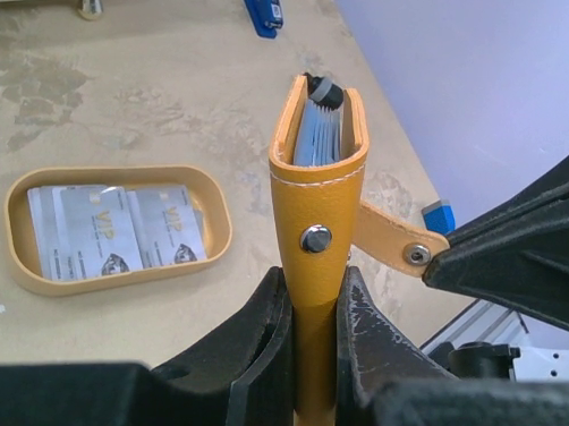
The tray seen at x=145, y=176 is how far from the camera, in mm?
Around 476 millimeters.
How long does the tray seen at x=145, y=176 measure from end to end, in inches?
Around 7.5 inches.
